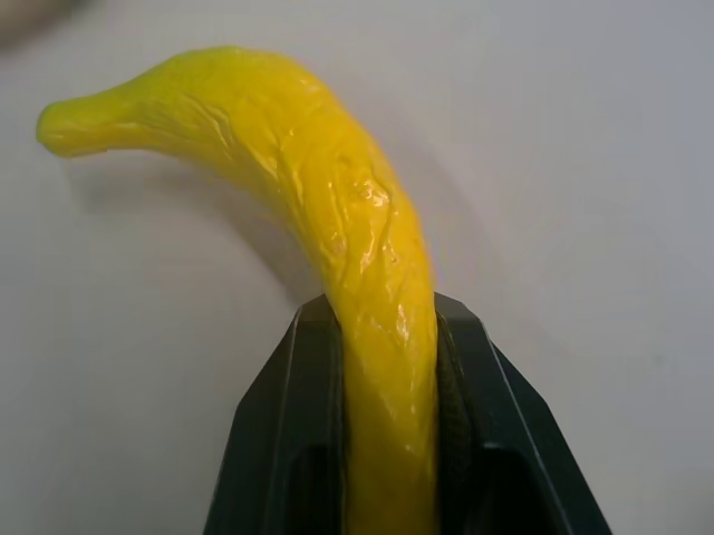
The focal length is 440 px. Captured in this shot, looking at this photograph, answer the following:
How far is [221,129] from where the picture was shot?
0.283 ft

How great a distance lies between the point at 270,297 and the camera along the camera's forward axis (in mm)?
116

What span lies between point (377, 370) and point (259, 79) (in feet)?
0.20

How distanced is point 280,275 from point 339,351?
0.178ft

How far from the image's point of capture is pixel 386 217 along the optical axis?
0.07m

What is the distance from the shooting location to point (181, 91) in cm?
9.1

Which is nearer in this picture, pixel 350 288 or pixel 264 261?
pixel 350 288

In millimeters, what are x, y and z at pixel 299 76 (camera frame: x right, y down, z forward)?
(-10, -37, 87)

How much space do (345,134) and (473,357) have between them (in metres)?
0.04

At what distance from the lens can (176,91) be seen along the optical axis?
92 mm

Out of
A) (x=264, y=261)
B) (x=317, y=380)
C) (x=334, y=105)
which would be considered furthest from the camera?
(x=264, y=261)

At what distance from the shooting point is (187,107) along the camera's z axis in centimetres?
9.0

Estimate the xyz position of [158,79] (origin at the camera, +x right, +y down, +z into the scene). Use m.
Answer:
(-0.042, -0.040, 0.096)

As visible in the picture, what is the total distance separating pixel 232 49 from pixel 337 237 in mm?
52

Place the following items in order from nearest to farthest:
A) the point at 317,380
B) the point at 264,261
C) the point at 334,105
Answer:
the point at 317,380, the point at 334,105, the point at 264,261

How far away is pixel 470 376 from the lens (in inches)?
2.40

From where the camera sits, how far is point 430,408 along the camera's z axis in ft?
0.21

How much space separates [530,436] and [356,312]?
29mm

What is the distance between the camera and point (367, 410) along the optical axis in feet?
0.21

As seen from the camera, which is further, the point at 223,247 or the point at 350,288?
the point at 223,247

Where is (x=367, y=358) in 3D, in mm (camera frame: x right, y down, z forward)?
(2, 14, 66)

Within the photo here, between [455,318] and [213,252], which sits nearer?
[455,318]
